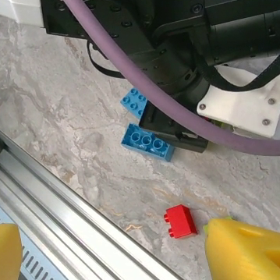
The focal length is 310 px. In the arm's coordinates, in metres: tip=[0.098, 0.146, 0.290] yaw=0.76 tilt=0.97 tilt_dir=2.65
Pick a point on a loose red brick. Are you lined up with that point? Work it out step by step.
Loose red brick: at (180, 221)
Where the gripper would land if lowered straight down: (224, 257)
Gap right in the image ~ -0.035 m
Gap up in the image ~ 0.034 m
Image right, in the arm's axes = (cos(yaw), sin(yaw)) = (cos(0.76), sin(0.76)) = (0.725, 0.689)
Image up, in the arm's axes = (-sin(yaw), cos(yaw)) = (-0.689, 0.725)
Move = gap right * image right + gap up * image up = -0.035 * (0.725, 0.689) + 0.034 * (-0.689, 0.725) = (-0.049, 0.001) m
Goal = tip + move = (0.098, 0.146) + (-0.049, 0.001) = (0.049, 0.147) m
Length of the move = sqrt((-0.049)**2 + 0.001**2) = 0.049 m
Lined up (within 0.02 m)? 0.049 >= 0.02, so no
